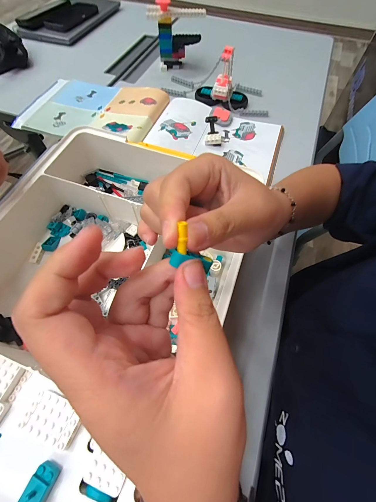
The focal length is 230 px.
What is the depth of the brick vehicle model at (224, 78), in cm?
48.8
